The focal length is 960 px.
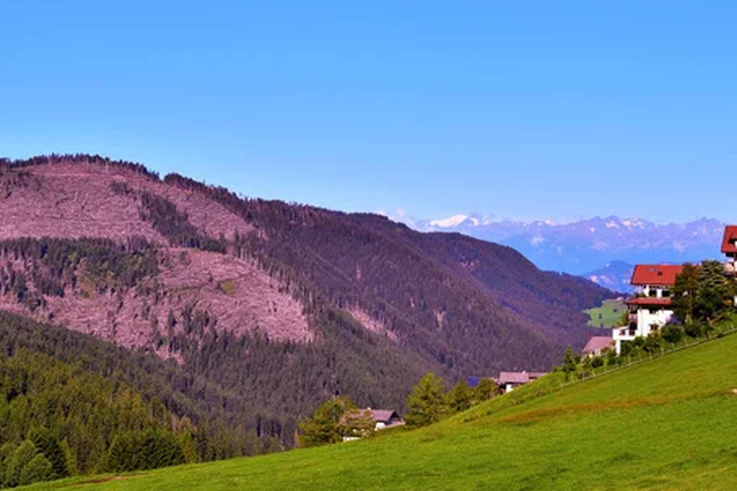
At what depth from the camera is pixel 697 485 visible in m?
48.6

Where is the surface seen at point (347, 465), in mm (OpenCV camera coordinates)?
(-1719, 17980, 78469)

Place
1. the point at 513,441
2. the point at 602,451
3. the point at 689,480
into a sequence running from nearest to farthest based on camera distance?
1. the point at 689,480
2. the point at 602,451
3. the point at 513,441

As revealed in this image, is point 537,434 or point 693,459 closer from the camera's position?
point 693,459

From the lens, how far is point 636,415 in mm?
76370

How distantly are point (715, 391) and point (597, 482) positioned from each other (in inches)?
1114

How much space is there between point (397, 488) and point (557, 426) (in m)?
19.6

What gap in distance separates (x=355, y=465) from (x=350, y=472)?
3084 millimetres

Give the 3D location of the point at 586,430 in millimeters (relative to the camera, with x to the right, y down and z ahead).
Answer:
(16846, 14269, 74063)

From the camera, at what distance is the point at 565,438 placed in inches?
2846

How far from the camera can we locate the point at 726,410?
70.0 m

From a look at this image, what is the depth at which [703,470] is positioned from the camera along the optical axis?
174 ft

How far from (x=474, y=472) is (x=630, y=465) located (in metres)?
11.8

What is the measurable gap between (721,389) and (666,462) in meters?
25.1

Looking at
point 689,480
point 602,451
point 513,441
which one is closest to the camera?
point 689,480

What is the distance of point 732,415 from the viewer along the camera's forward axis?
222 feet

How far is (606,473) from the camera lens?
189ft

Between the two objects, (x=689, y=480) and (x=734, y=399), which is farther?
(x=734, y=399)

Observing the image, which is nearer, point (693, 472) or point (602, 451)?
point (693, 472)

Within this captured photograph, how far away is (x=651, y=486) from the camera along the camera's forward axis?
167 ft

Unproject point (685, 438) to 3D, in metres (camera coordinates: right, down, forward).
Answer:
(20.96, 12.74, 63.25)

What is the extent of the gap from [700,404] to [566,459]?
16.9m

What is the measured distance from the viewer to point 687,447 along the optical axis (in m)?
60.1
